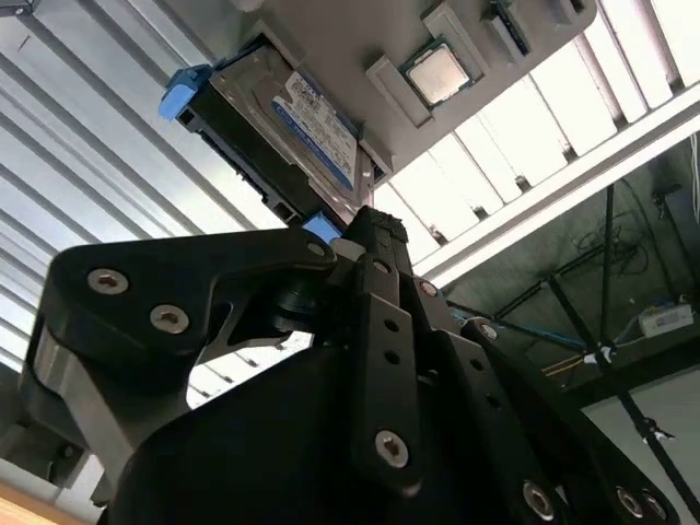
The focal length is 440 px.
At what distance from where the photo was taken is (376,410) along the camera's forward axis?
0.069 m

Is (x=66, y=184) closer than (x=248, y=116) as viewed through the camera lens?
No

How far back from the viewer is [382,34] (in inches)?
11.18

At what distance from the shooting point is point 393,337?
3.52 inches

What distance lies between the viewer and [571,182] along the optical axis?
1.137 ft

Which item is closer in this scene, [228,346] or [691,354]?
[228,346]

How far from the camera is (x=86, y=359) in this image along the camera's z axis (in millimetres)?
69

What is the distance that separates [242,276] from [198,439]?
0.039m

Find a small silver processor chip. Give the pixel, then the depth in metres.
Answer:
(436, 76), 0.290 metres

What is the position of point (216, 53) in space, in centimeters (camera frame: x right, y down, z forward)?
(-9.2, -14.4, 29.9)

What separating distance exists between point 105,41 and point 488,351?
330 mm

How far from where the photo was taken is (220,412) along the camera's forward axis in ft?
0.214

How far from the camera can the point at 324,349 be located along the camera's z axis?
8.9 cm

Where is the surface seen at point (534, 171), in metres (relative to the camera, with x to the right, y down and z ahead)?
(0.148, -0.071, 0.342)

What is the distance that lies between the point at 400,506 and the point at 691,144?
4.788 feet

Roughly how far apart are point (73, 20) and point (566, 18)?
0.322 m

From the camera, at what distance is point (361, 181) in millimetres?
248

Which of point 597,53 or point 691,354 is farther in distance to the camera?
point 691,354
